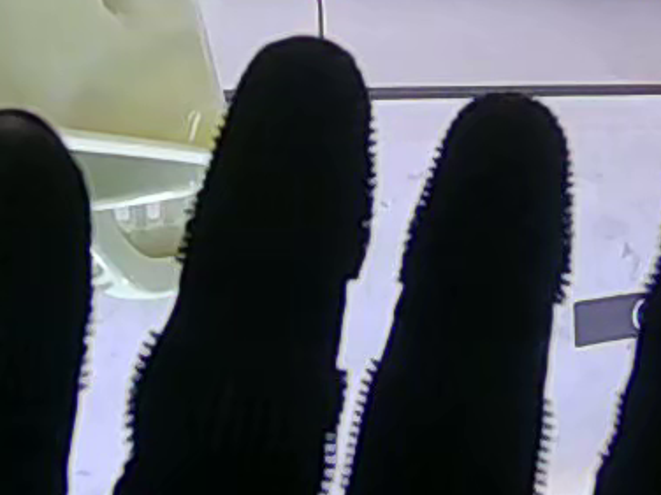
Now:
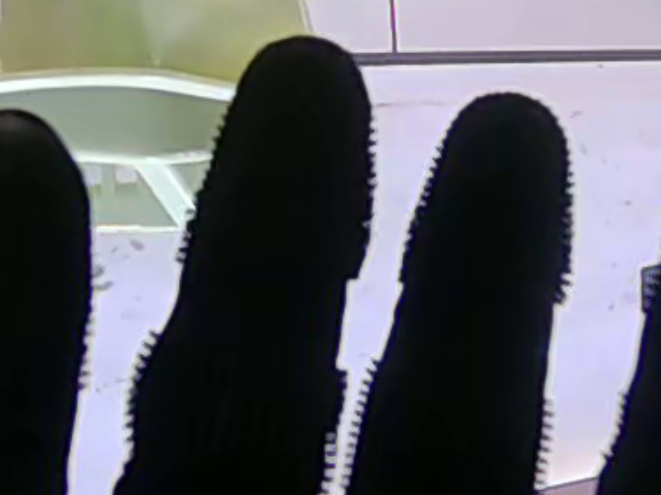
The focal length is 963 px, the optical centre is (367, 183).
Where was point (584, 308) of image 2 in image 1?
hidden
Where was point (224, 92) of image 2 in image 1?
[107, 144]
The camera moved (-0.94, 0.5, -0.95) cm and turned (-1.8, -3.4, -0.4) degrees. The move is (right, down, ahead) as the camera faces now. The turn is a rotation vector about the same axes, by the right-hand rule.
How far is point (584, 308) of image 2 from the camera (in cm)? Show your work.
Match in image 1: hidden, so can't triangulate
Depth: about 74.6 cm
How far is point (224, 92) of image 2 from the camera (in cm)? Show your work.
Match in image 1: (107, 144)
Lens distortion: small
Corrected for the turn = (107, 144) rotated by (1.8, 3.4, 0.4) degrees = (167, 113)
Disparity in x = 167 - 224 = -57 px
Pixels from centre = 167 - 367 = -200 px
Depth = (focal length * move right - pixels from centre * move ahead) / disparity = (963 * (-0.94) - (-200) * (-0.95)) / (-57) = (-905.22 - 190) / (-57) = -1095.22 / (-57) = 19.2 cm
